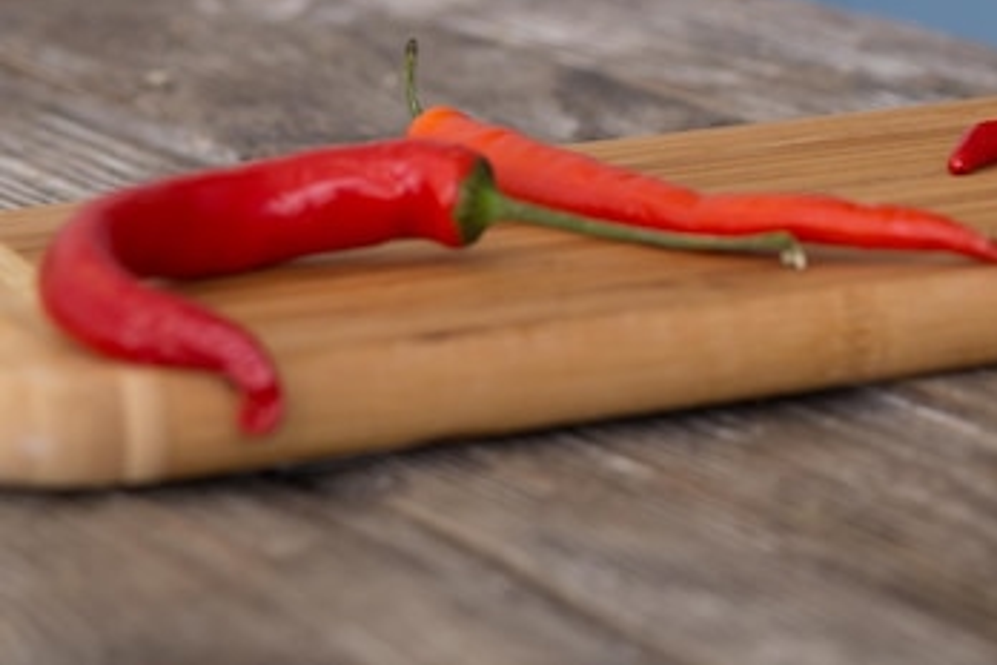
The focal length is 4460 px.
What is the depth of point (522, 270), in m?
0.769
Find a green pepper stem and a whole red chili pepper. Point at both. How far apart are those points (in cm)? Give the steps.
Green pepper stem: at (637, 233), depth: about 76.1 cm
Whole red chili pepper: at (279, 233), depth: about 76.4 cm
Offset across the image: about 6.2 cm
Depth offset = 76.4 - 76.1 = 0.3 cm
Distance = sqrt(offset across the image^2 + depth offset^2) = sqrt(6.2^2 + 0.3^2) = 6.2 cm
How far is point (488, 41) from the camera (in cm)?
102.1
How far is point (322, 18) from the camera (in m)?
1.049
